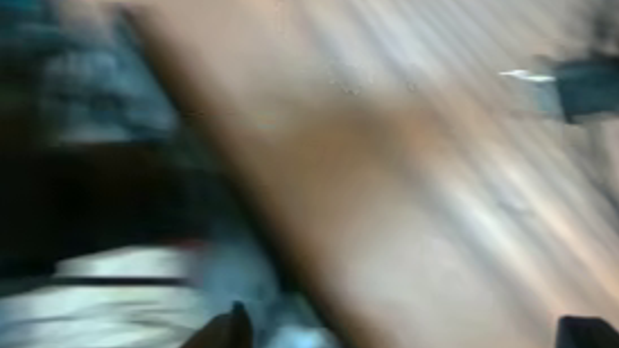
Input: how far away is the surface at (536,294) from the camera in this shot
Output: 28.0 centimeters
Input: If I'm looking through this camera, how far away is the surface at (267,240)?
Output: 39.6 centimeters
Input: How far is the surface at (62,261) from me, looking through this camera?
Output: 35.8 centimeters
